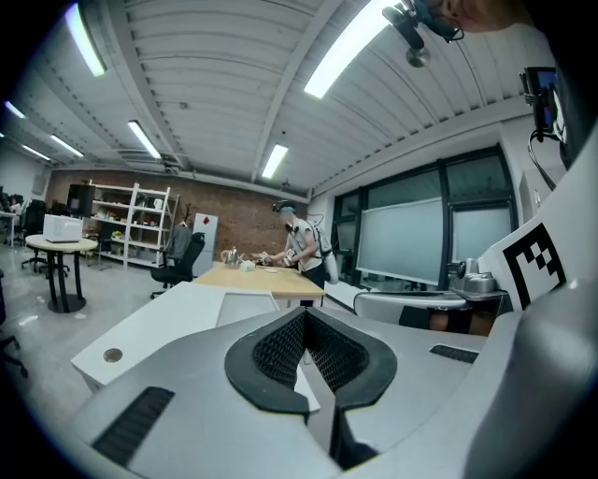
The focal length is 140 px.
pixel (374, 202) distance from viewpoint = 2.75 metres.
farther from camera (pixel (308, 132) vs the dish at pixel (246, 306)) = Pixel (308, 132).
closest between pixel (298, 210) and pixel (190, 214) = Pixel (190, 214).
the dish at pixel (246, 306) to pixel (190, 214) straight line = 3.84 metres.
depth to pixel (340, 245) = 3.58 metres.
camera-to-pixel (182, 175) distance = 2.82 metres.
